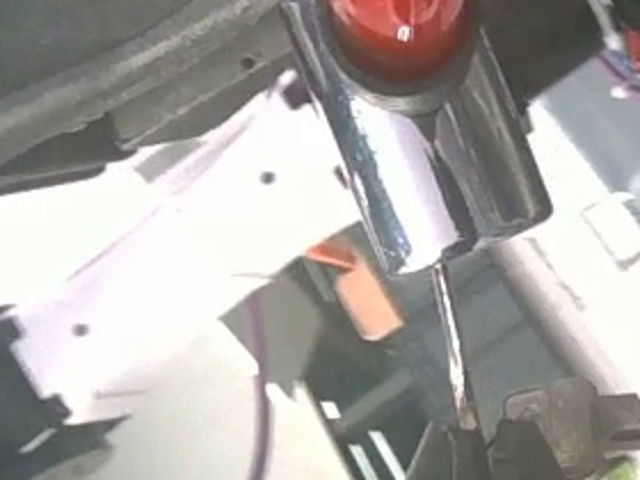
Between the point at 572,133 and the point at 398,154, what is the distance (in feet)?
2.87

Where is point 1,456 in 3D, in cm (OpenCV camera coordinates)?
(-15.0, 10.5, 50.4)

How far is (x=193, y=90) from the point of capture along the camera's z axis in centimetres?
18.0

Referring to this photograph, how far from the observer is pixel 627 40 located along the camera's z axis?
460mm

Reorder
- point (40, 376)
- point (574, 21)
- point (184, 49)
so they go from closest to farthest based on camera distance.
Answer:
1. point (184, 49)
2. point (574, 21)
3. point (40, 376)

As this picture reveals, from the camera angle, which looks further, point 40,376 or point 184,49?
point 40,376

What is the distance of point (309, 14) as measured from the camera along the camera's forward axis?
12.8 cm

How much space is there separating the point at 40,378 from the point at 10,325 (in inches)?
1.11

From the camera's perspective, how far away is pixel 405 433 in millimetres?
2738

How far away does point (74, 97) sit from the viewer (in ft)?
0.48

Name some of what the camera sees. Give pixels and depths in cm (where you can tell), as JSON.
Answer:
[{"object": "chrome cylinder", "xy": [421, 168], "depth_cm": 12.7}, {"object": "key", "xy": [453, 346]}]

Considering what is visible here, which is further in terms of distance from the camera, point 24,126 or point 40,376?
point 40,376

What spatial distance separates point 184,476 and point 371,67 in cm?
281.6

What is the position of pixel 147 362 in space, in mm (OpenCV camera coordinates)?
(-80, 60, 498)

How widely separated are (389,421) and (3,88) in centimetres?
267.0

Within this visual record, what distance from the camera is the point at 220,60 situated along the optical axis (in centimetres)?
17.3

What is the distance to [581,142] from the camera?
94.5cm

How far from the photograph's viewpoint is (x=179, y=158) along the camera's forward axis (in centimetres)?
46.9
